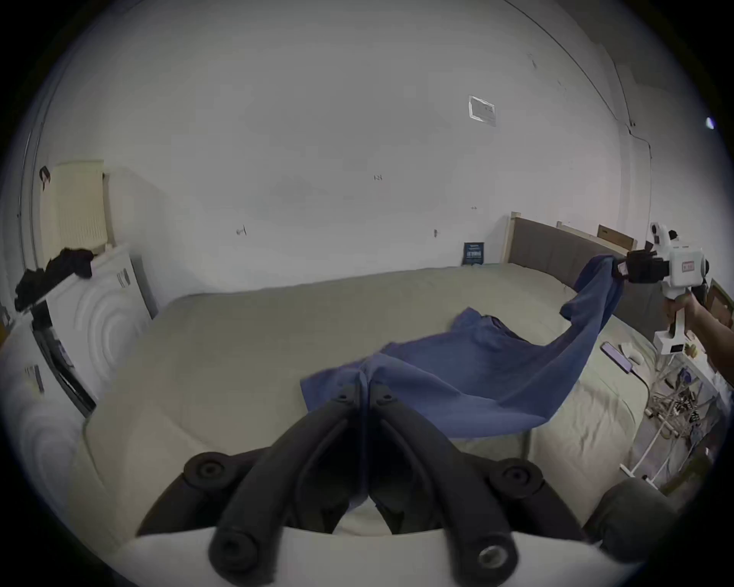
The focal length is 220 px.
**Looking at this photo, would you say pixel [196, 313] is nearer to the camera than pixel [207, 349]? (Y/N)**
N

**Which one is farther, camera-wise: pixel [499, 214] or pixel [214, 313]?**
pixel [499, 214]

**Please tell me the depth of pixel [357, 302] as seen from the camera.**
78.4 cm

**I need to know: is pixel [345, 406] over 5 cm from the camera? (Y/N)**
Y

